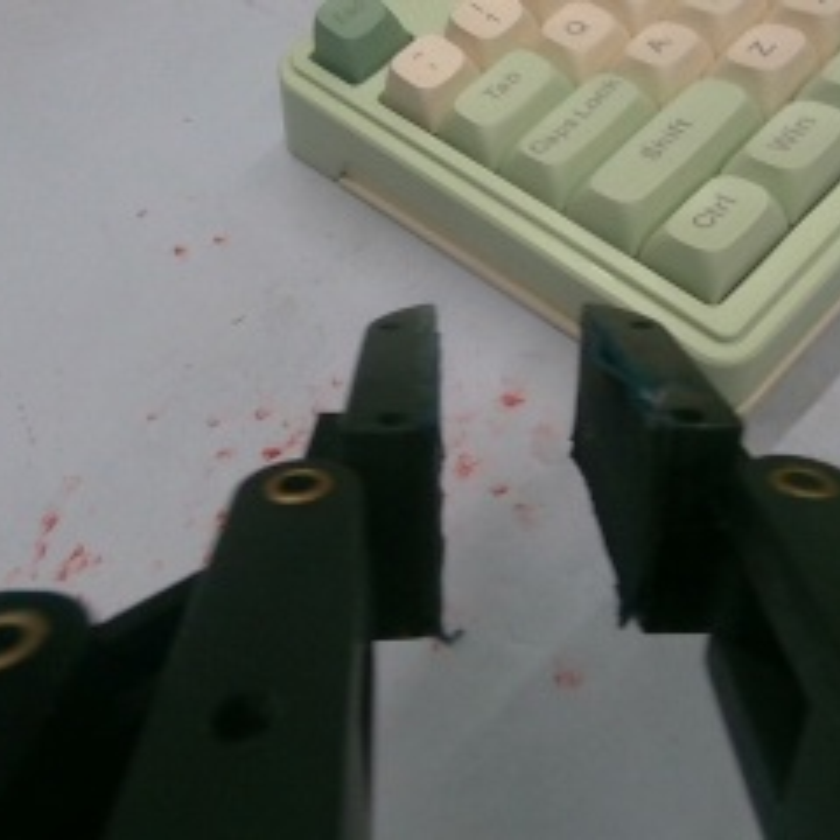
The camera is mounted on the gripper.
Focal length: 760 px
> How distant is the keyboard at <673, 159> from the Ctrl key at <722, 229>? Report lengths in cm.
Roughly 1.9 cm.
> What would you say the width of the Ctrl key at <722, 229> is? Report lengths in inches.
Just about 0.9 in.
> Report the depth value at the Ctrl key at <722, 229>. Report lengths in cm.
13.5 cm, roughly.
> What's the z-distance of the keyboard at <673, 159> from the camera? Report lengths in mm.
144 mm from the camera.
